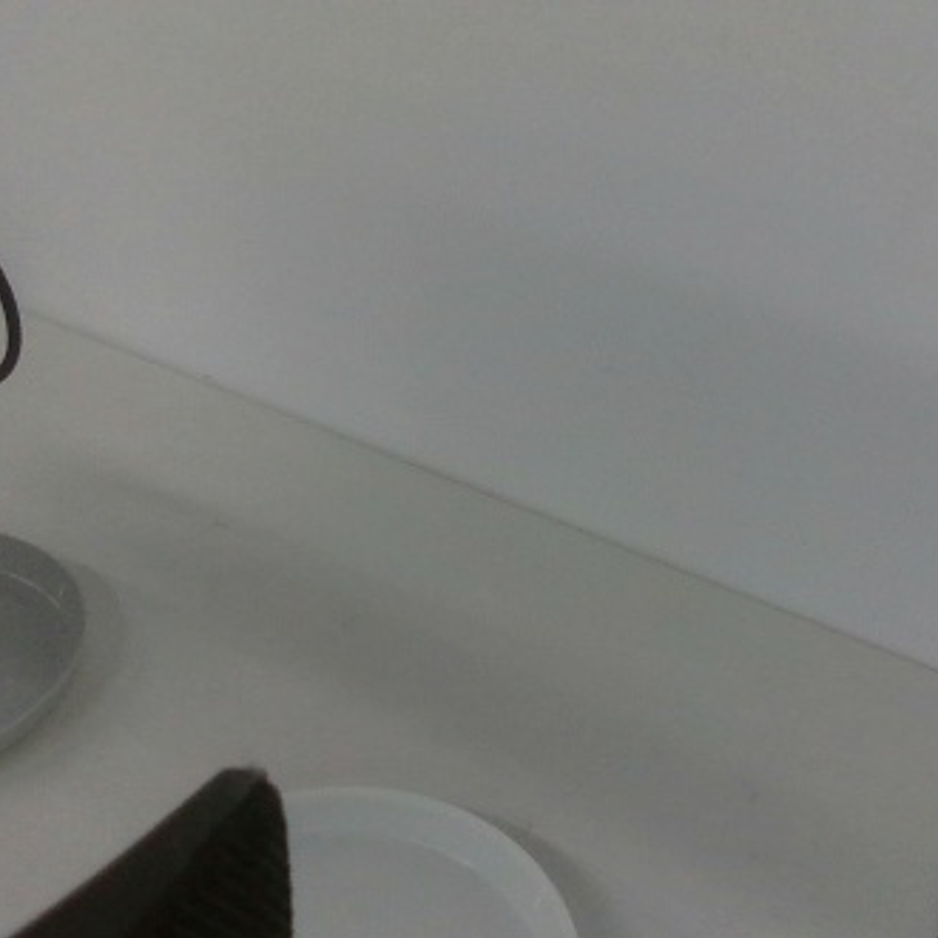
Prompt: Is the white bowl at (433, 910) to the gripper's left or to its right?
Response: left

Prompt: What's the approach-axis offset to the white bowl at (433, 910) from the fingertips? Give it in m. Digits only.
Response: 0.334

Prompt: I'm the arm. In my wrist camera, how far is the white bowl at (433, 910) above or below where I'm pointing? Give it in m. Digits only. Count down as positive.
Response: 0.263

